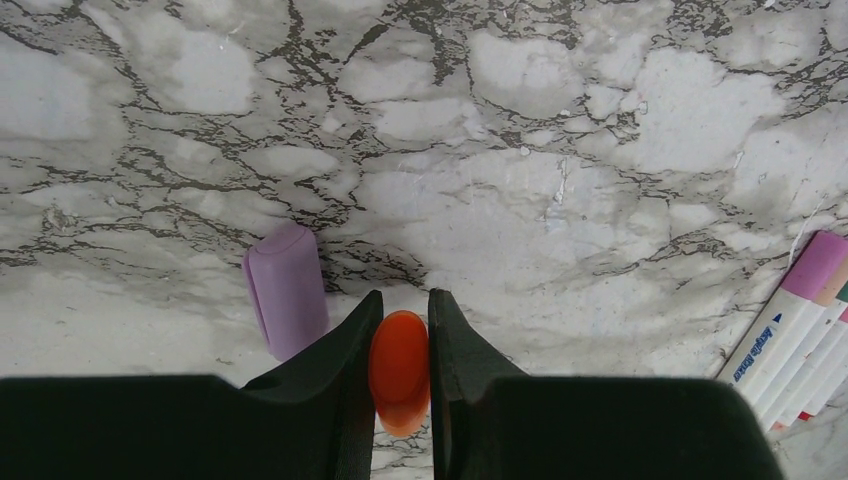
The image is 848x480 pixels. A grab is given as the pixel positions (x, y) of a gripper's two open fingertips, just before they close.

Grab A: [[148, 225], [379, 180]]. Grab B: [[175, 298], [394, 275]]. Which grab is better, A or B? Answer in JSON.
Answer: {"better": "B", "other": "slips"}

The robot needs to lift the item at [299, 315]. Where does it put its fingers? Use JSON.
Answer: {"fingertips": [[215, 287], [356, 269]]}

